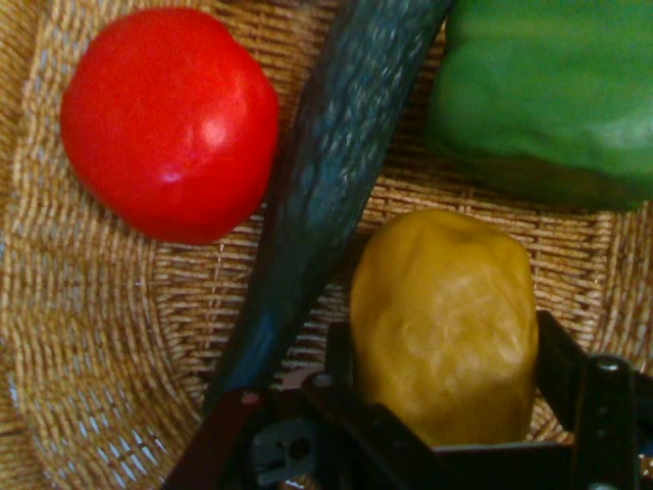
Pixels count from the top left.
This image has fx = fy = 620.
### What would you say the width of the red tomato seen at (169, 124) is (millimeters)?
It's about 67 millimeters across.

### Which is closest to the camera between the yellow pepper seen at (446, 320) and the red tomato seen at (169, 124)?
It looks like the yellow pepper is nearer.

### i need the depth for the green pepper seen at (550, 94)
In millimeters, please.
It's about 171 millimeters away.

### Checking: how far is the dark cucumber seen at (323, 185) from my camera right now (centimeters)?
Roughly 18.9 centimeters from the viewpoint.

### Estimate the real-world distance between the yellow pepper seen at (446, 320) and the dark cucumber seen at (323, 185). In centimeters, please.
Just about 5.9 centimeters.

